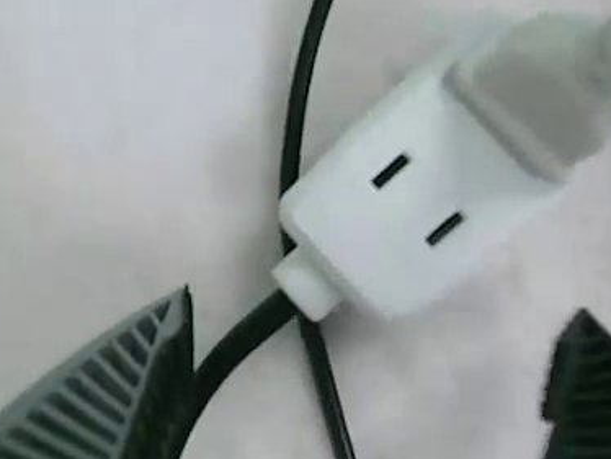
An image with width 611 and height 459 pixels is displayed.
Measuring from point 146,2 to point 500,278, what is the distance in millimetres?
83

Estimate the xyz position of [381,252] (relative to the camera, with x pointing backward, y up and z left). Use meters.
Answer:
(-0.119, -0.004, -0.012)

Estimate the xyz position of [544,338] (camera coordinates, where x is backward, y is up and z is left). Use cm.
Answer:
(-13.9, -1.9, -4.3)

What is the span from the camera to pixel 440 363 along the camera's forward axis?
14.1 centimetres

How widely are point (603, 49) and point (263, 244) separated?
0.224 feet

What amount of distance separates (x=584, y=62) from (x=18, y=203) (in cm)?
10.4

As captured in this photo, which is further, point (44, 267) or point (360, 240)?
point (44, 267)

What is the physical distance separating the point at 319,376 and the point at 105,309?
4.4cm

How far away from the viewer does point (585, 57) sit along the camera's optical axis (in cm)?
10.0

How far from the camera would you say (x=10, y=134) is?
0.142 metres

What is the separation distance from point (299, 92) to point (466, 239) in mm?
40

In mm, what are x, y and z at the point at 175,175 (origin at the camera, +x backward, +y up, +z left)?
(-140, 10, 25)

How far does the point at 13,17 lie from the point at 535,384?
12.0 centimetres

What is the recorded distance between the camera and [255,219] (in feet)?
0.460

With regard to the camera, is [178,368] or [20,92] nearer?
[178,368]

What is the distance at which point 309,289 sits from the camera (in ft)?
0.411

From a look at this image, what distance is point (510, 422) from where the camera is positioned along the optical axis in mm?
141

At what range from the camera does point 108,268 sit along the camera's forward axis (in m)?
0.143

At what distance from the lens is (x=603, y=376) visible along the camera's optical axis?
0.114 m

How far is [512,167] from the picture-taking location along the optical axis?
4.51 inches
